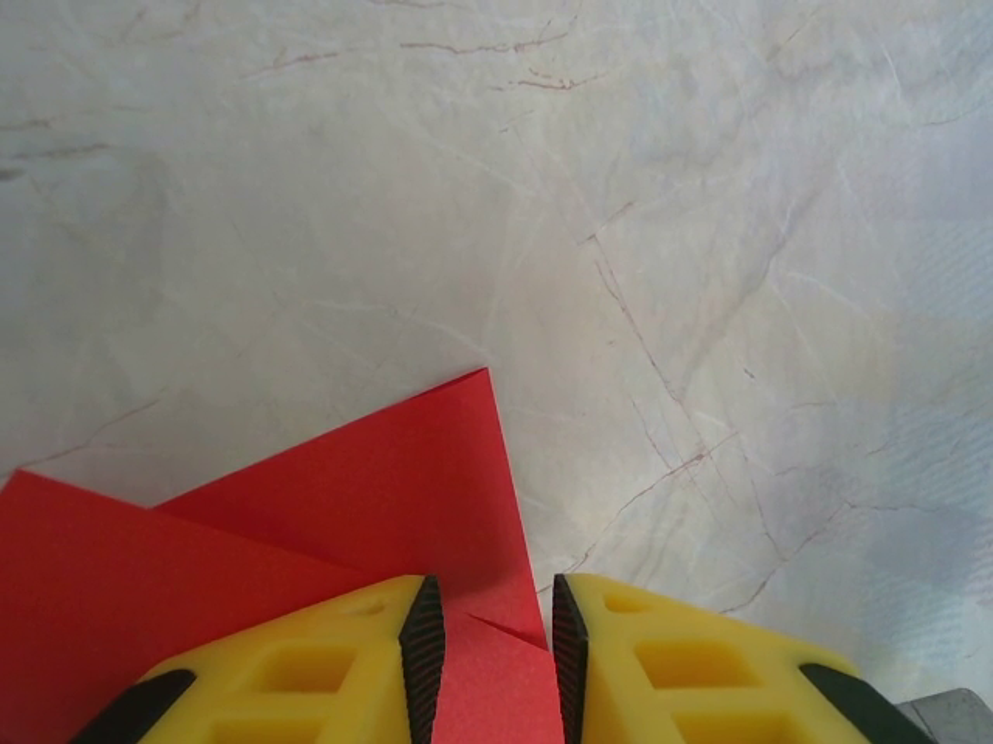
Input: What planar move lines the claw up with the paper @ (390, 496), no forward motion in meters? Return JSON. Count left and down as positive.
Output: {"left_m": 0.014, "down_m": -0.019}
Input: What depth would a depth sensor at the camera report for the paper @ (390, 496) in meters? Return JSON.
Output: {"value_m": 0.085}
